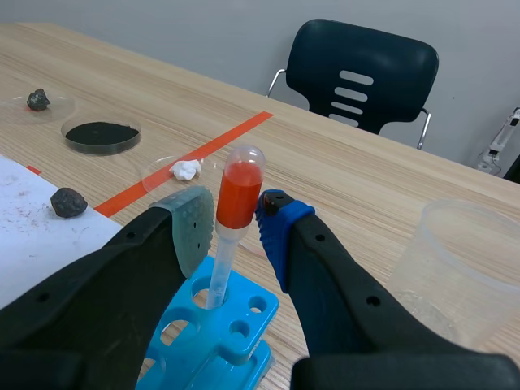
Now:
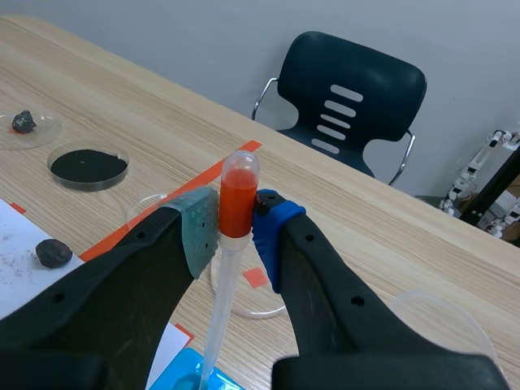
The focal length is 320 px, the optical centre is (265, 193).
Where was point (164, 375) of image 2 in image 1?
hidden
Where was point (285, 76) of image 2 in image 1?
[293, 67]
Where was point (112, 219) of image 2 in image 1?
[126, 177]
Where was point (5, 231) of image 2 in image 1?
[21, 189]
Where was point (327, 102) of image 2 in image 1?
[336, 89]
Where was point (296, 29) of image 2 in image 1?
[298, 20]
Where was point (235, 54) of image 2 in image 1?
[241, 51]
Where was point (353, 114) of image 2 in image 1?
[365, 99]
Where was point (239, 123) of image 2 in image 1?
[251, 98]
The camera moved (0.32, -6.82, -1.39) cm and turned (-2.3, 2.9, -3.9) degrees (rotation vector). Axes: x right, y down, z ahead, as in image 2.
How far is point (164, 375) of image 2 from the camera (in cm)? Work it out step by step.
Match in image 1: hidden, so can't triangulate
Depth ≈ 17.3 cm
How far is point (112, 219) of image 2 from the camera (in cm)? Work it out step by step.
Match in image 1: (126, 177)
Lens distortion: small
With the camera's turn undone = (126, 177) rotated by (2.3, -2.9, 3.9) degrees = (108, 153)
Shift in y = 153 − 219 = -66 px
Pixels from centre = 153 − 193 = -40 px
Depth = (focal length × move down − pixels from centre × move ahead) ÷ shift = (320 × (-6.82) − (-40) × (-1.39)) ÷ (-66) = (-2182.4 − 55.6) ÷ (-66) = -2238 ÷ (-66) = 33.9 cm
